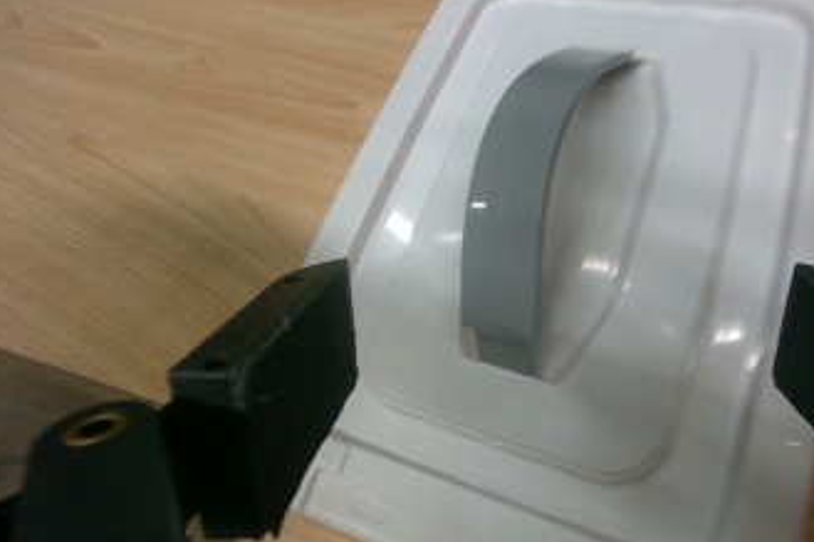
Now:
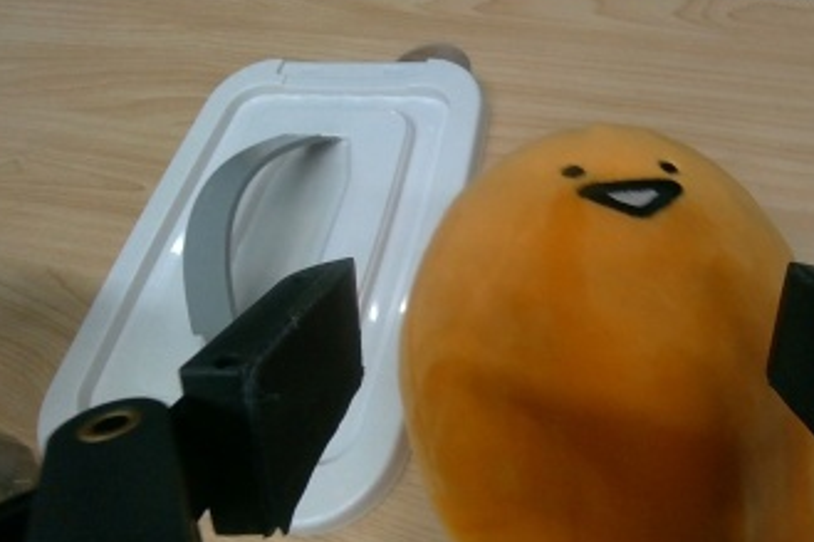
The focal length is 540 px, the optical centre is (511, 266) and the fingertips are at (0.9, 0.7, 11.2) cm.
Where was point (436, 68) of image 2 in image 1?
out of view
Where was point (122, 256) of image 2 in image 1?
[343, 192]
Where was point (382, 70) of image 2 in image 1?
out of view
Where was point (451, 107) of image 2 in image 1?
out of view
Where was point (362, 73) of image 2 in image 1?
out of view
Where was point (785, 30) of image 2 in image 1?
out of view
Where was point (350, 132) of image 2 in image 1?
[659, 53]
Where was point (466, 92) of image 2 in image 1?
out of view
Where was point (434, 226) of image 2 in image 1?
[813, 213]
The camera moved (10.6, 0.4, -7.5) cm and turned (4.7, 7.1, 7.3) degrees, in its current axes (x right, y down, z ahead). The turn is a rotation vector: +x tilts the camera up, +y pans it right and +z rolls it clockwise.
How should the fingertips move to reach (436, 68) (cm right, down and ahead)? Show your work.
Same point in image 1: out of view, so can't triangulate
Depth by eye ≈ 29.7 cm
Right of the camera = (x - centre x) × depth / focal length = (436 - 511) × 29.7 / 540 = -4.1 cm
Down from the camera = (y - centre y) × depth / focal length = (68 - 266) × 29.7 / 540 = -10.9 cm
From the fingertips = (right, down, depth) - fingertips = (-4.1, -10.9, 29.7) - (0.9, 0.7, 11.2) = (-5.0, -11.6, 18.5) cm
Between the fingers? no
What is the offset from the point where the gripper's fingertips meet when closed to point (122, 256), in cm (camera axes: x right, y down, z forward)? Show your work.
Same point in image 1: (343, 192)
Lens distortion: small
With the camera's turn undone = (343, 192) rotated by (-4.7, -7.1, -7.3) degrees = (262, 261)
Disparity in x = 262 - 122 = 140 px
Pixels from centre = 262 - 511 = -249 px
Depth = (focal length × move right - pixels from centre × move ahead) / disparity = (540 × 10.6 - (-249) × (-7.5)) / 140 = (5724 - 1867.5) / 140 = 3856.5 / 140 = 27.5 cm
Right of the camera ≈ -20.0 cm
Down from the camera ≈ -0.5 cm
From the fingertips = (right, down, depth) - fingertips = (-20.0, -0.5, 27.5) - (0.9, 0.7, 11.2) = (-20.9, -1.2, 16.3) cm
Between the fingers? no
